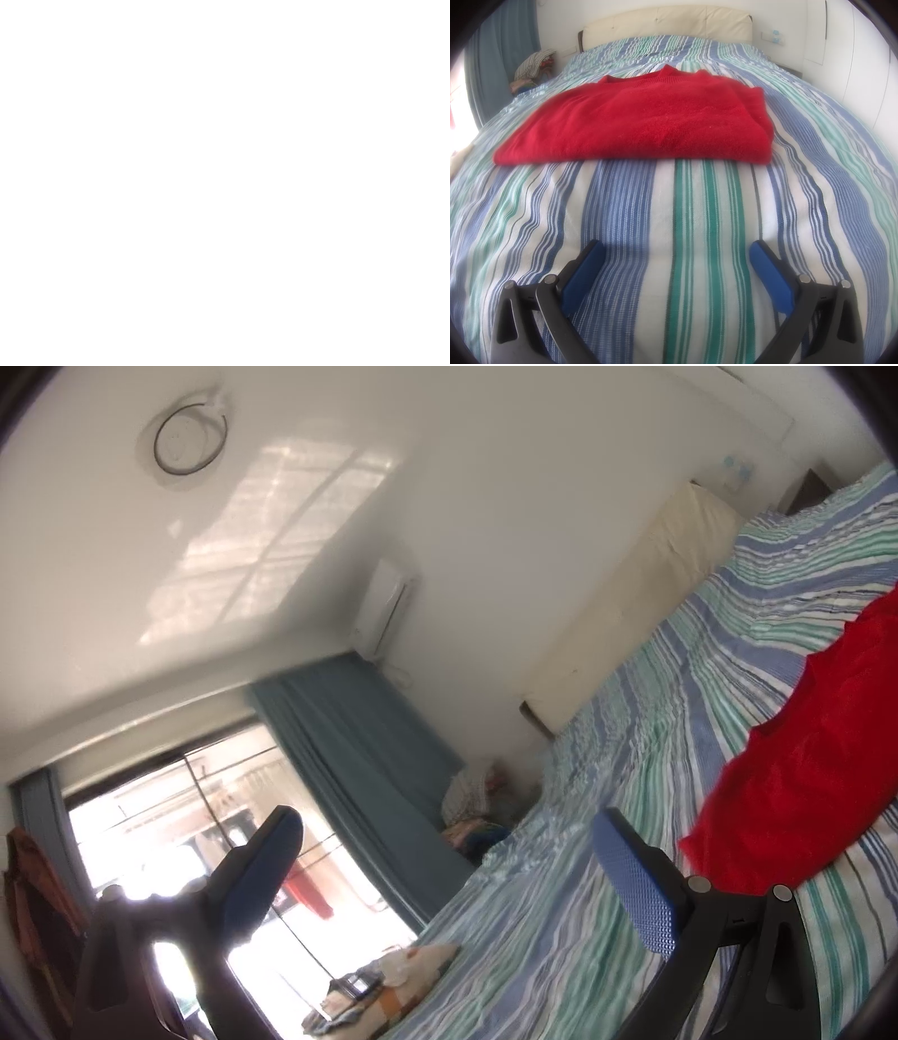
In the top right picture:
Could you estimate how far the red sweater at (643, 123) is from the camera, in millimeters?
137
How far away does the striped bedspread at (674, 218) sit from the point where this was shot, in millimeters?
104
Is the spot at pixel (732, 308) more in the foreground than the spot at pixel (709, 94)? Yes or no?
yes
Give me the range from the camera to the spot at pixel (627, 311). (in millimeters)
69
